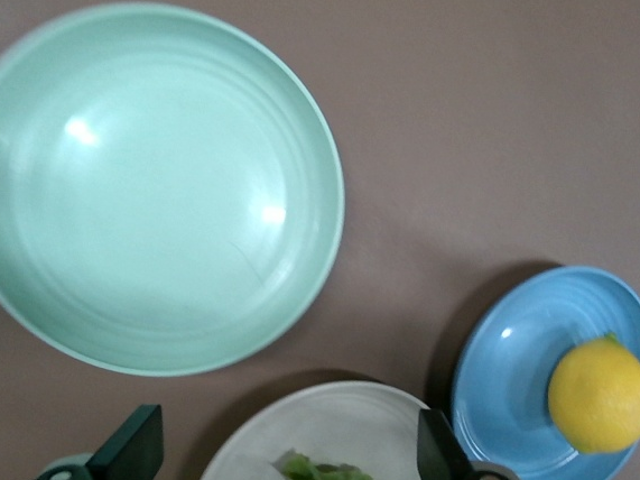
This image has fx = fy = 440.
If the lemon were knocked straight sideways toward the farther of the photo's left and right edges, which edge would it head for, left or right? left
Turning the image 90 degrees clockwise, in which half would the lemon land, top or bottom? bottom
